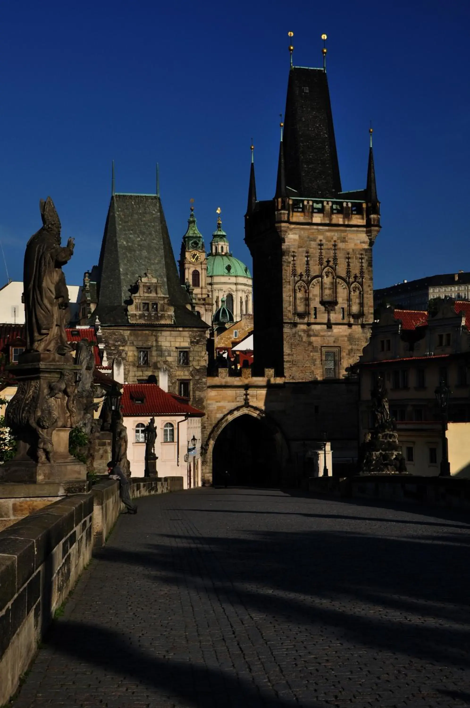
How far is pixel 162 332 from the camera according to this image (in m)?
63.3

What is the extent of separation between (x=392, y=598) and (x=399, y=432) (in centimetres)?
4024

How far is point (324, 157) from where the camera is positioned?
70.2 meters

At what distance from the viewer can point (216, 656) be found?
20.7 feet

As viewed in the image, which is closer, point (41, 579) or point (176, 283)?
point (41, 579)

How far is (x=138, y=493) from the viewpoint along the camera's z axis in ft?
98.7

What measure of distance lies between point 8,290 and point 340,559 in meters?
65.6

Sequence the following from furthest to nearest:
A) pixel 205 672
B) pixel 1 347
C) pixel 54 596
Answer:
1. pixel 1 347
2. pixel 54 596
3. pixel 205 672

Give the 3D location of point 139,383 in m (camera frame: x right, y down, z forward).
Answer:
(-5.83, 1.82, 59.47)

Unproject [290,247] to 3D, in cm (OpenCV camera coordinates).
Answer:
(379, -722, 6638)

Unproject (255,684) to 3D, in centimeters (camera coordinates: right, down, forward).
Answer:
(12, 189, 560)

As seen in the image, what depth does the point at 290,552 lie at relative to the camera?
38.1ft

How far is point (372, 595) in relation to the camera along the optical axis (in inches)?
332

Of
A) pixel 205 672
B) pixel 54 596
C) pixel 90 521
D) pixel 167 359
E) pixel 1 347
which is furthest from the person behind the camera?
pixel 167 359

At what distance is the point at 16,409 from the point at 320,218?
58064 millimetres

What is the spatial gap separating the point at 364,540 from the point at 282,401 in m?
51.8

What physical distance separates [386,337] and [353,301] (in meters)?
9.86

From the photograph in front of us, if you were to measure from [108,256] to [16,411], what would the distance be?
57385 millimetres

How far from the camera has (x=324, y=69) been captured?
72188 millimetres

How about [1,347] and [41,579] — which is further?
[1,347]

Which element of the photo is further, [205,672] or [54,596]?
[54,596]

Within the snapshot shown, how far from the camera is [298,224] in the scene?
66688mm

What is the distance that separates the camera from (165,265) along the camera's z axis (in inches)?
2645
